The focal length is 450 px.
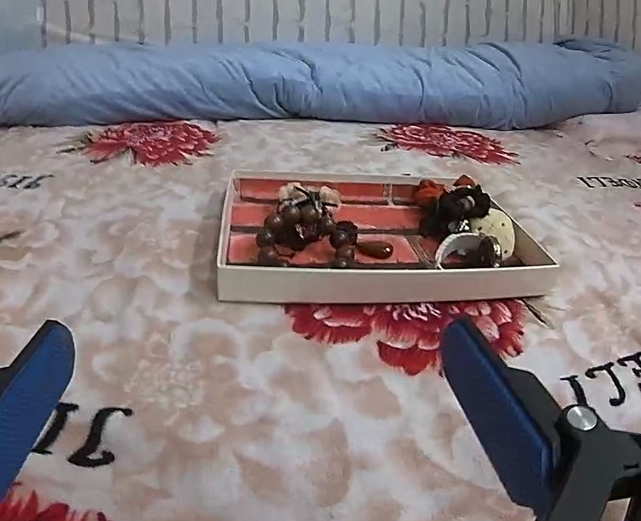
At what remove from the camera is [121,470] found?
0.735 ft

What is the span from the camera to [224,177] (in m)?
0.630

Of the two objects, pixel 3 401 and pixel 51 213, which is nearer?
pixel 3 401

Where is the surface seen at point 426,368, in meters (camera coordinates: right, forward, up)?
(0.082, 0.331, -0.083)

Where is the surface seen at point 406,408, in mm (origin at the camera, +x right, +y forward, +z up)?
(61, 296, -103)

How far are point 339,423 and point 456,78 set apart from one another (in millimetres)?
926

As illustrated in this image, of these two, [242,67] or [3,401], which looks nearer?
[3,401]

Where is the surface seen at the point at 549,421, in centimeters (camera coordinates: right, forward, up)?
(4.6, 7.7, -3.3)

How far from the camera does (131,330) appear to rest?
331mm

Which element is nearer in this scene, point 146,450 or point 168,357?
point 146,450

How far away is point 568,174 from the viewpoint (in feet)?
2.491

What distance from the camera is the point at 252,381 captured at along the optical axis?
0.306 meters

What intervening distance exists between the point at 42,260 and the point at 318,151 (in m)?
0.495

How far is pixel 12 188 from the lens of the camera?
1.750 ft

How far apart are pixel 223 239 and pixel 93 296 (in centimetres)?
13.2

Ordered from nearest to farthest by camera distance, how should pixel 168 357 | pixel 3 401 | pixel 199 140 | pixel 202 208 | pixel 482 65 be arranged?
pixel 3 401 < pixel 168 357 < pixel 202 208 < pixel 199 140 < pixel 482 65

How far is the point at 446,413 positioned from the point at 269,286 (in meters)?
0.176

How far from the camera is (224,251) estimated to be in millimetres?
402

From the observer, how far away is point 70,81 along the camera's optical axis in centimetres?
80.8

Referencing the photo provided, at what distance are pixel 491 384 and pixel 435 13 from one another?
147.2 cm

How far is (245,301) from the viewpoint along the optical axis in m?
0.384

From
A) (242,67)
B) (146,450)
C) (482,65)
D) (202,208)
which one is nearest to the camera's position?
(146,450)

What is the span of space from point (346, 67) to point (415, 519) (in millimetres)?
934
